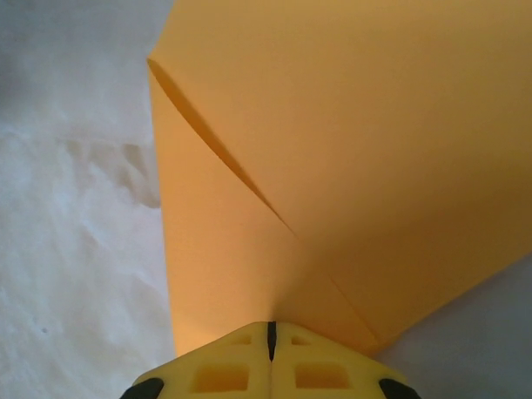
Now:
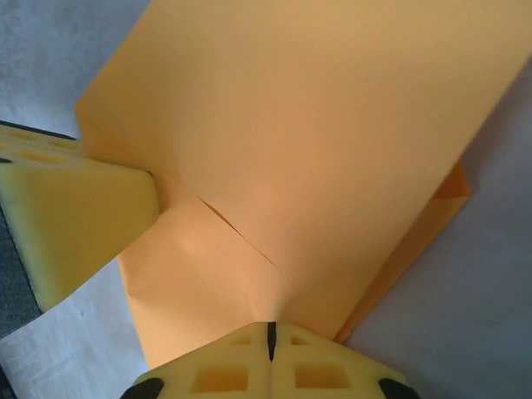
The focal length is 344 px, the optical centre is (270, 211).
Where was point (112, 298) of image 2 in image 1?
[89, 316]
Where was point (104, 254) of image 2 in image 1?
moved
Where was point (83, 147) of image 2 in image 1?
moved
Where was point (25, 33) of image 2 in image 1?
out of view
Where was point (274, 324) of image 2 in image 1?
on the gripper
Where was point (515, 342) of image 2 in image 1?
out of view
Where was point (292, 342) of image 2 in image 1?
on the gripper
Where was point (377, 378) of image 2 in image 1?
on the gripper
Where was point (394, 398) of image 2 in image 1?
on the gripper
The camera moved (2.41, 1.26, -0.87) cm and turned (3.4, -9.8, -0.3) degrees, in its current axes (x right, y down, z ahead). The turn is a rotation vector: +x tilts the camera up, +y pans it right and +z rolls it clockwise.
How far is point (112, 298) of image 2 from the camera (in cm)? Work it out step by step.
Match in image 1: (89, 316)
Lens distortion: small
Without the rotation = (89, 316) rotated by (-3.4, 9.8, 0.3) degrees = (155, 330)
Shift in x = 155 - 112 = 43 px
Pixels from centre = 155 - 270 = -115 px
Depth = (focal length * move right - pixels from centre * move ahead) / shift = (344 * 2.41 - (-115) * (-0.87)) / 43 = (829.04 - 100.05) / 43 = 728.99 / 43 = 17.0 cm
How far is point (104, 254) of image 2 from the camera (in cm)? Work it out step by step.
Match in image 1: it moved, so can't triangulate
Depth ~ 9.0 cm
